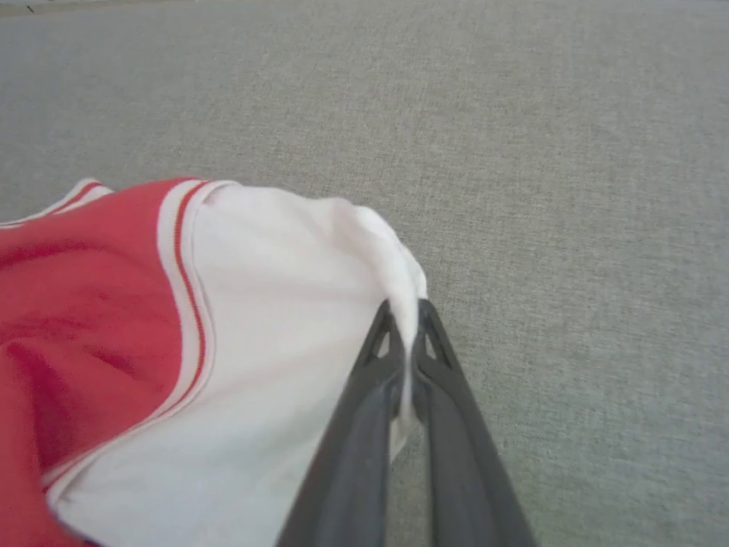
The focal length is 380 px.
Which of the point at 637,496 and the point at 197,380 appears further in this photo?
the point at 197,380

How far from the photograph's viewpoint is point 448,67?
0.668ft

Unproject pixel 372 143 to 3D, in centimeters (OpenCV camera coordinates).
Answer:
(0.4, -6.4, 18.9)

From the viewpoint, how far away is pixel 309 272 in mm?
138

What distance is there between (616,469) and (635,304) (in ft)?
0.191

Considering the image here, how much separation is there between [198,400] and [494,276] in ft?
0.399

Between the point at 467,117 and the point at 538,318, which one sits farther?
the point at 467,117

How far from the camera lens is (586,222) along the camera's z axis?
0.493 feet

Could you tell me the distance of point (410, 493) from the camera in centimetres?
12.5

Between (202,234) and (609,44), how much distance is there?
8.87 inches

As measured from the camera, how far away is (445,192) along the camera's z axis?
6.64 inches

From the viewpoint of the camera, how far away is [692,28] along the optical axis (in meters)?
0.189

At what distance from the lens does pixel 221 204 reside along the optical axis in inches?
5.80

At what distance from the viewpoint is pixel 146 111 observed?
23.2 cm

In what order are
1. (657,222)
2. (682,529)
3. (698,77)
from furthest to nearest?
(698,77) → (657,222) → (682,529)

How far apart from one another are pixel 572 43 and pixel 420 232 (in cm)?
14.5

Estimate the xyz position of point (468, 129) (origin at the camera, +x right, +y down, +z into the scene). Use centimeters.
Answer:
(5.1, -7.0, 18.2)

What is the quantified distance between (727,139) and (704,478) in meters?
0.145

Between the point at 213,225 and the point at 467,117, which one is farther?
the point at 467,117

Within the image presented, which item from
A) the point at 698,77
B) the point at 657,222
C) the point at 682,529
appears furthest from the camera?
the point at 698,77

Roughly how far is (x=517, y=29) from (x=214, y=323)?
224 millimetres

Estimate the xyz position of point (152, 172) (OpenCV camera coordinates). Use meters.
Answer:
(-0.111, -0.053, 0.208)

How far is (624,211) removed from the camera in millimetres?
149
